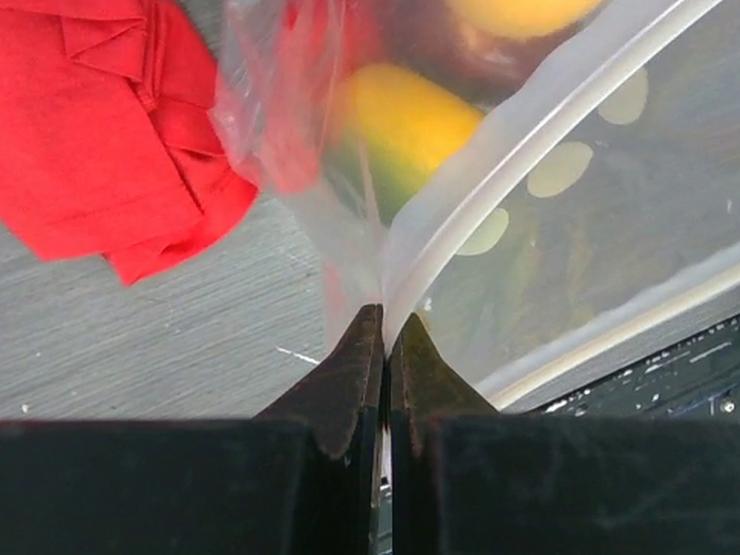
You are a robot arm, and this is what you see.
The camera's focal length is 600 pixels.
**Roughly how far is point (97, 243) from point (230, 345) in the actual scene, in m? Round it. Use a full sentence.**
The distance of point (97, 243) from point (230, 345) is about 0.10 m.

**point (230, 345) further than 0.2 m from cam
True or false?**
true

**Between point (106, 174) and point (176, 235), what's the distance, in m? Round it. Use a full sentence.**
Measured in 3D, the distance from point (106, 174) to point (176, 235) is 0.05 m.

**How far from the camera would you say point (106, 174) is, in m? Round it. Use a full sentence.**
Point (106, 174) appears at a camera distance of 0.29 m.

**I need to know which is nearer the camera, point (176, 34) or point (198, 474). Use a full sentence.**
Between point (176, 34) and point (198, 474), the lens is nearest to point (198, 474).

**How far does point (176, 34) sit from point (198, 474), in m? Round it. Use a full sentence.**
The segment joining point (198, 474) and point (176, 34) has a length of 0.29 m.

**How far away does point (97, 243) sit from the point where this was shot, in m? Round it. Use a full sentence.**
Point (97, 243) has a depth from the camera of 0.30 m.

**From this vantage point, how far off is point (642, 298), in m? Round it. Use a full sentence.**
Point (642, 298) sits 0.43 m from the camera.

